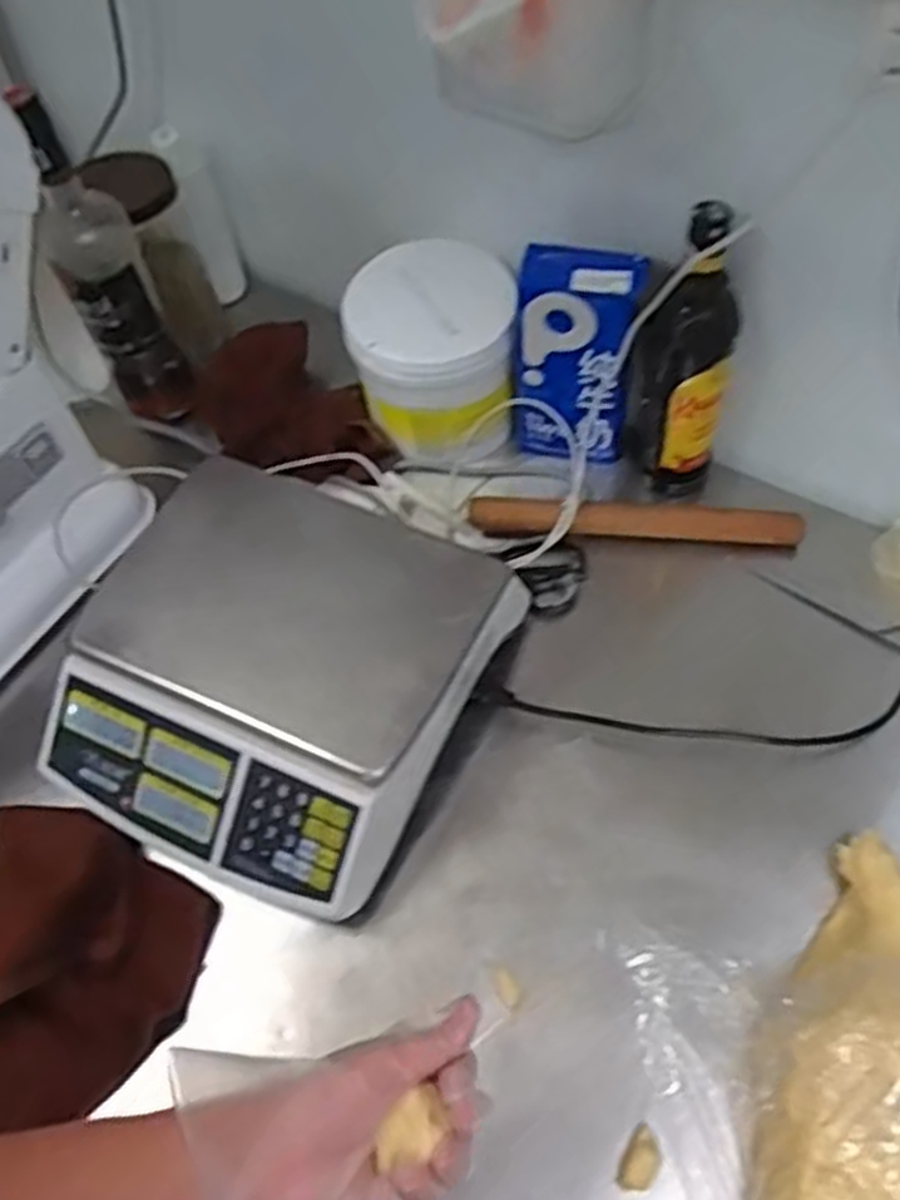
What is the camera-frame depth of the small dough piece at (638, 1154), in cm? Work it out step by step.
Opposite edges: (648, 1125), (625, 1192)
Actual size across the line of sight ~ 4.5 cm
Size in pixels = sqrt((648 - 625)**2 + (1192 - 1125)**2) = 71 px
Focal length ~ 930 px
Distance = focal length * actual size / size in pixels = 930 * 4.5 / 71 = 58.9 cm
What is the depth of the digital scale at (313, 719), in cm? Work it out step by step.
Opposite edges: (361, 509), (169, 860)
Actual size across the line of sight ~ 31.1 cm
Size in pixels = sqrt((361 - 169)**2 + (860 - 509)**2) = 400 px
Distance = focal length * actual size / size in pixels = 930 * 31.1 / 400 = 72.3 cm
